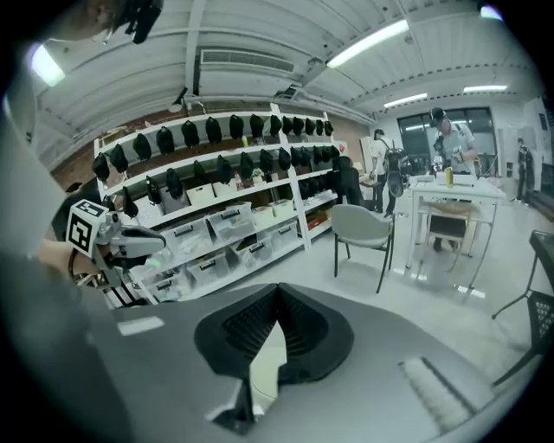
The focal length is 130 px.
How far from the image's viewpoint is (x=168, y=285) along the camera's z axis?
970 millimetres

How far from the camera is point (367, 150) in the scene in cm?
333.0

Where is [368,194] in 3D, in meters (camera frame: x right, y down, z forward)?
(1.981, -0.579, 2.551)

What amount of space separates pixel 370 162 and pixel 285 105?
3.060 m

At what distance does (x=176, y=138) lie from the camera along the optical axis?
108.7 centimetres

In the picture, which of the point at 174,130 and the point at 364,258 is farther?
the point at 364,258

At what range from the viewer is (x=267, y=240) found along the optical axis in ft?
4.635

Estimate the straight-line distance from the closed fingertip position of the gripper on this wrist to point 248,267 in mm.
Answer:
1415

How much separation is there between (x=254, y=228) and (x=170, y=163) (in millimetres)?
1443

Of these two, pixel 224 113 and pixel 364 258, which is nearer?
pixel 224 113

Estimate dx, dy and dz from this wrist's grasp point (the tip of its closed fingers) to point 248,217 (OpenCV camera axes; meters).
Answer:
(-0.287, -0.079, 1.139)

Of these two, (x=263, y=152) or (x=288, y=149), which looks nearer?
(x=263, y=152)

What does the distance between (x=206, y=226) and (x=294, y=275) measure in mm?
1050

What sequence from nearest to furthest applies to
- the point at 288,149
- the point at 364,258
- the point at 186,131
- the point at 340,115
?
the point at 186,131 < the point at 364,258 < the point at 288,149 < the point at 340,115

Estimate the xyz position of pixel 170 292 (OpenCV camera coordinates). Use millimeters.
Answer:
(-1122, 740, 1010)

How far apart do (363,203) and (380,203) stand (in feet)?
3.080

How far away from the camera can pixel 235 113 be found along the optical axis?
3.585 ft

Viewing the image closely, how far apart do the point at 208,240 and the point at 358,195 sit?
1803mm

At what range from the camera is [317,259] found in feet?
5.123

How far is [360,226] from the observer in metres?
0.757

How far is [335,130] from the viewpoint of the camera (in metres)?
2.834

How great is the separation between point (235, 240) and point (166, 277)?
0.908m

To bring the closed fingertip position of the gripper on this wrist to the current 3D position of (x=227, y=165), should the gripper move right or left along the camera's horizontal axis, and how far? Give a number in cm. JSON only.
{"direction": "left", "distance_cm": 46.0}

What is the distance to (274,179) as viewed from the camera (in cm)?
154.9

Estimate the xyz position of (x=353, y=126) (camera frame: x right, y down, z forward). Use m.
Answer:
(2.329, -2.934, 3.248)

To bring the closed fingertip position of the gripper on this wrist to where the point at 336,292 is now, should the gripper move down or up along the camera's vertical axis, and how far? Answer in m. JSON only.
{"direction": "down", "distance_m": 0.587}

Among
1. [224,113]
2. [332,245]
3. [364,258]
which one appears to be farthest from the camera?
[332,245]
